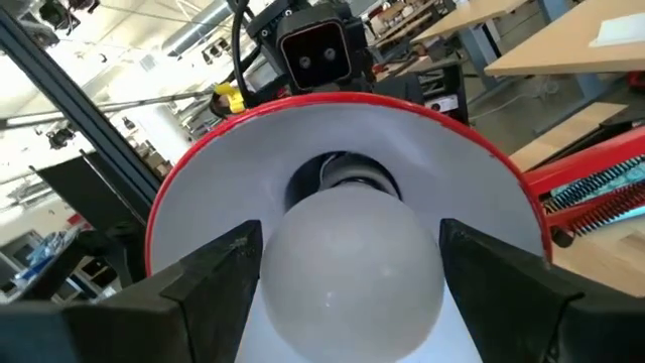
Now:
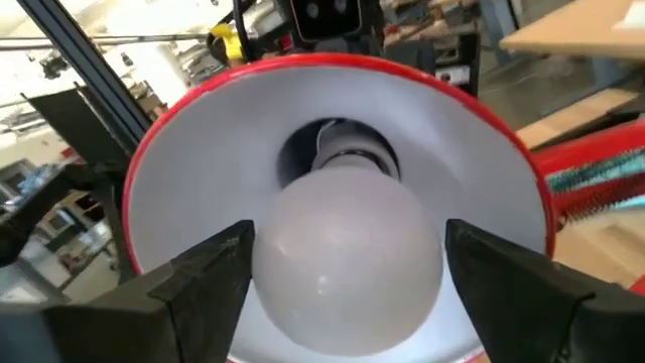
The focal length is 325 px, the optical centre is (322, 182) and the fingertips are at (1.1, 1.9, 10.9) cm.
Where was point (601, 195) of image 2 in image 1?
[609, 205]
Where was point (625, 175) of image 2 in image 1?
[631, 184]
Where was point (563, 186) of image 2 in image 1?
[570, 199]
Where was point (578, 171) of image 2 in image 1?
[582, 184]
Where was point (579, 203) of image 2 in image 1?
[588, 214]
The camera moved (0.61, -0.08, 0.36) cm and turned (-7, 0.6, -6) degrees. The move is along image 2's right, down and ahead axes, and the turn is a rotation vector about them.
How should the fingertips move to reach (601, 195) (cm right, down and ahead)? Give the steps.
Same point in image 1: (609, 205)
Lens distortion: small
Corrected for the turn = (609, 205) rotated by (7, -0.6, 6) degrees = (599, 195)
Disparity in x = 599 − 601 = -2 px, too small to triangulate
Depth by eye ≈ 16.0 cm
Right of the camera ≈ 13.9 cm
Down from the camera ≈ 0.6 cm
From the fingertips = (right, down, depth) − fingertips = (13.9, 0.6, 16.0) − (1.1, 1.9, 10.9) = (12.8, -1.3, 5.1) cm
Between the fingers? no
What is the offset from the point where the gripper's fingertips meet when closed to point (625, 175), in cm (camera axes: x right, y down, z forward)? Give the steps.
Same point in image 1: (631, 184)
Lens distortion: small
Corrected for the turn = (631, 184) rotated by (7, -0.6, 6) degrees = (625, 176)
Disparity in y = 176 − 175 = 1 px, too small to triangulate
Depth by eye ≈ 15.8 cm
Right of the camera ≈ 14.9 cm
Down from the camera ≈ -0.3 cm
From the fingertips = (right, down, depth) − fingertips = (14.9, -0.3, 15.8) − (1.1, 1.9, 10.9) = (13.8, -2.2, 4.9) cm
Between the fingers? no
